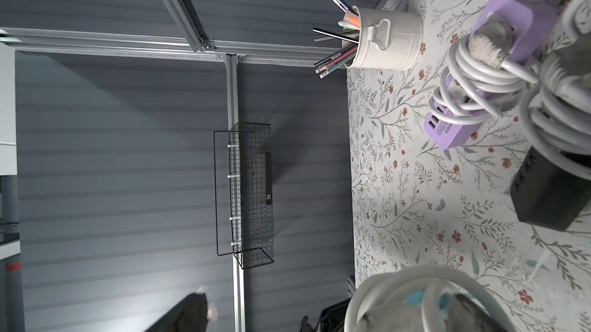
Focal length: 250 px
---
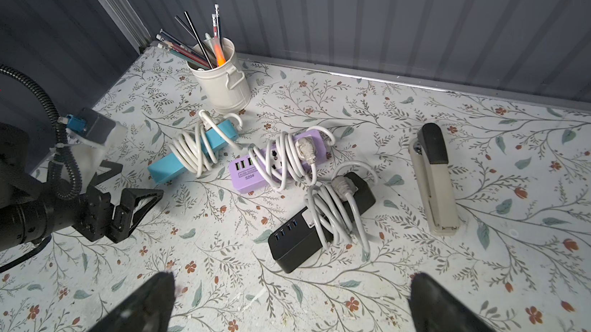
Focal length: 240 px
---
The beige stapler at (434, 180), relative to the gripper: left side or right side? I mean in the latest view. Looks like right.
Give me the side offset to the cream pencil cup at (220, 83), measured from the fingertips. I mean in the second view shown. Close to 5.5 inches left.
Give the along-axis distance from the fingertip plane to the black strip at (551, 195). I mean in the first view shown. 4.1 inches from the fingertips.
